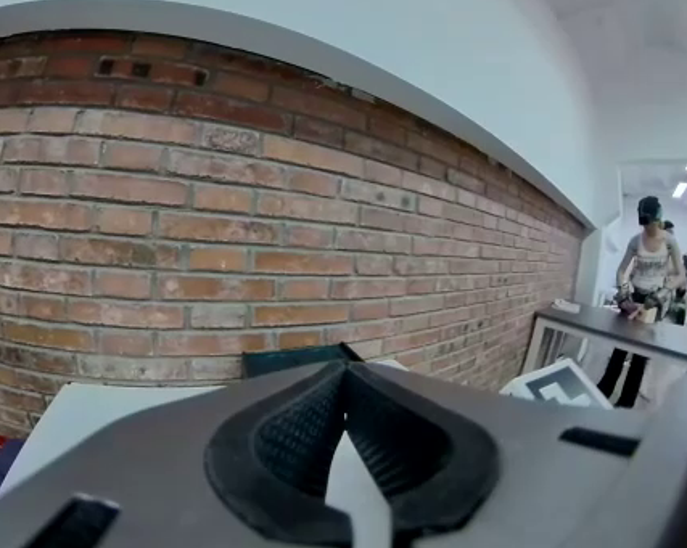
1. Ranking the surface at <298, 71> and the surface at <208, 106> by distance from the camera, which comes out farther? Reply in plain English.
The surface at <298, 71>, it's more distant.
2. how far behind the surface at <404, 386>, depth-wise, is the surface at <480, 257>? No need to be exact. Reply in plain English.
78cm farther.
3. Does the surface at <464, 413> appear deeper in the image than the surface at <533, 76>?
No.
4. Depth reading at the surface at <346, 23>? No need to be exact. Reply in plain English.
That's 32cm.
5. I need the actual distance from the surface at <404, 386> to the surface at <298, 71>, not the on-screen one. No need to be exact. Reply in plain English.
Straight line: 60cm.
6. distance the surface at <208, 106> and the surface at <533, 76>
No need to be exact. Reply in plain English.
Straight line: 128cm.
